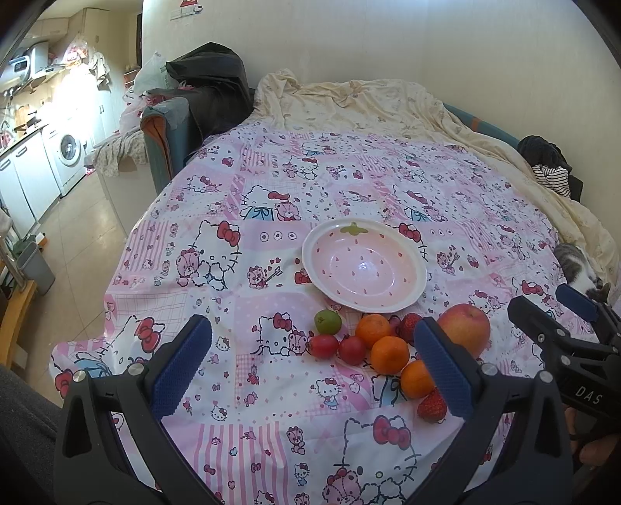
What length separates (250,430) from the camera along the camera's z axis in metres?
0.169

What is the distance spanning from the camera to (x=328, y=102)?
119.9 centimetres

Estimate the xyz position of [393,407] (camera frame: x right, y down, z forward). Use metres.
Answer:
(0.087, 0.168, 0.203)

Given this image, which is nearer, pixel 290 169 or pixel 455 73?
pixel 290 169

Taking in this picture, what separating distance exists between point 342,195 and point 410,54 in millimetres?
1674

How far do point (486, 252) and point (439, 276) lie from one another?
15.3cm

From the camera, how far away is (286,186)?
51.7 centimetres

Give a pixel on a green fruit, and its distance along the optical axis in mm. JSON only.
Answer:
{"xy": [328, 321], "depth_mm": 269}

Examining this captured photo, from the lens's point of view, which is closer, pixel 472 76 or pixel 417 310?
pixel 417 310

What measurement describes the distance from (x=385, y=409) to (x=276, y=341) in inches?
5.75

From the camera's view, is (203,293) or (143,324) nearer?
(143,324)

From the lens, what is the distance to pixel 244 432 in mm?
165

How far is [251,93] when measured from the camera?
114.1 cm

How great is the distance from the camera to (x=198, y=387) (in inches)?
7.75

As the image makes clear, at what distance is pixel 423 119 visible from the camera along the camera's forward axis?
1.188m

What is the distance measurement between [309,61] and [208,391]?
177.2 centimetres

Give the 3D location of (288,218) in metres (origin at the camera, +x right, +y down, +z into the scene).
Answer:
(-0.039, -0.053, 0.410)

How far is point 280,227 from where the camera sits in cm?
39.7
